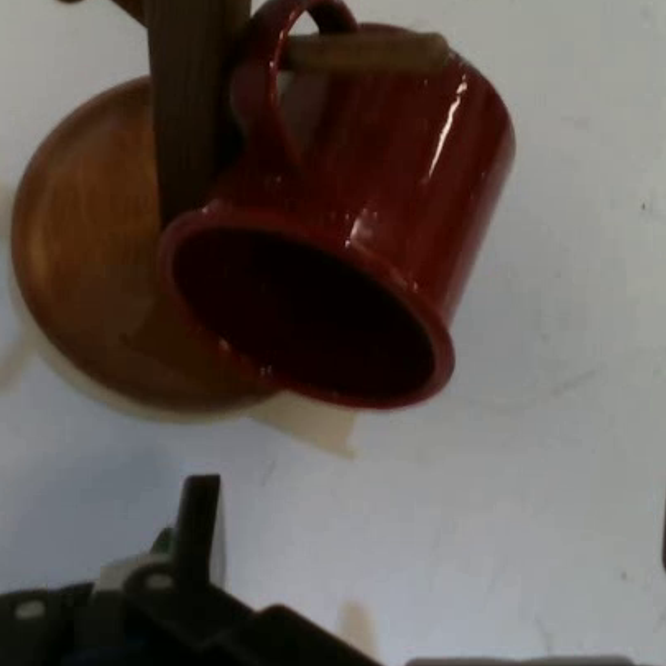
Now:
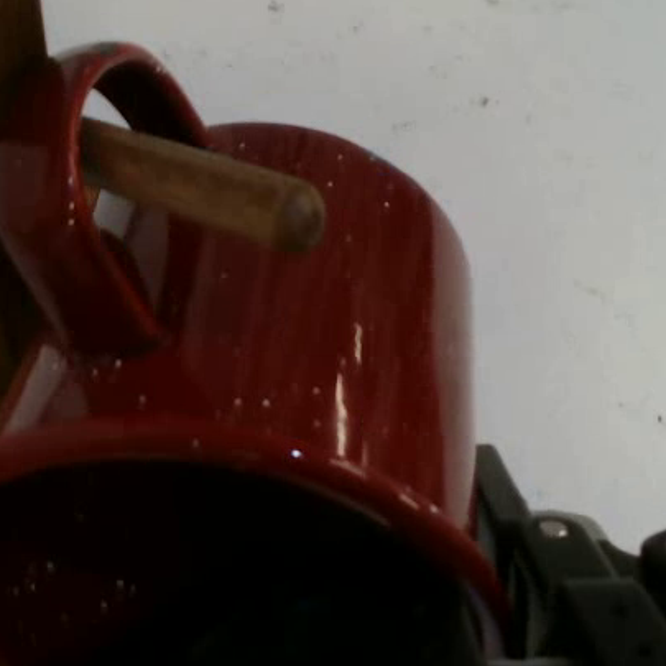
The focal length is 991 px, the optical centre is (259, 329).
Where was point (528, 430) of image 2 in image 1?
[544, 229]
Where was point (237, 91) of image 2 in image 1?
hidden
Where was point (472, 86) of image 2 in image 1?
out of view
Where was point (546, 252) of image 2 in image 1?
[540, 98]
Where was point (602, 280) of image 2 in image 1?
[586, 111]
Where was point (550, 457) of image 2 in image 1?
[562, 246]
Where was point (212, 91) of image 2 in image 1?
hidden
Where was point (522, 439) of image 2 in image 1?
[540, 237]
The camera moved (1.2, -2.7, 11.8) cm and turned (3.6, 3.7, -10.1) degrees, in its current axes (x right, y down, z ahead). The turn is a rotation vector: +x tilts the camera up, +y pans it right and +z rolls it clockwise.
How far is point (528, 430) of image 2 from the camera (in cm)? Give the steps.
Match in image 1: (544, 229)
Lens distortion: small
Corrected for the turn = (544, 229) rotated by (-3.6, -3.7, 10.1) degrees = (483, 337)
Disparity in y = 337 − 430 = -93 px
Pixels from centre = 337 − 329 = 8 px
Depth = (focal length × move down − pixels from centre × move ahead) ÷ disparity = (991 × (-2.7) − 8 × 11.8) ÷ (-93) = (-2675.7 − 94.4) ÷ (-93) = -2770.1 ÷ (-93) = 29.8 cm
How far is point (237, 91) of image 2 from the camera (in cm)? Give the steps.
Match in image 1: hidden, so can't triangulate
Depth ≈ 33.7 cm
